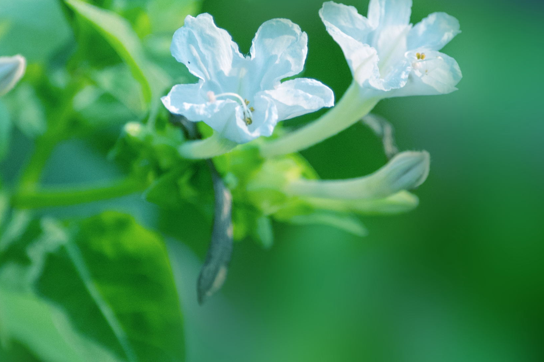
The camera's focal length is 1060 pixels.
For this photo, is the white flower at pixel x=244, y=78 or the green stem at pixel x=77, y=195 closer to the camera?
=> white flower
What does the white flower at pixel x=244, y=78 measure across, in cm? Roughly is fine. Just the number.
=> 3
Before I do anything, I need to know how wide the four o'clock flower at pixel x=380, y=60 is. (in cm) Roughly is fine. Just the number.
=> 2
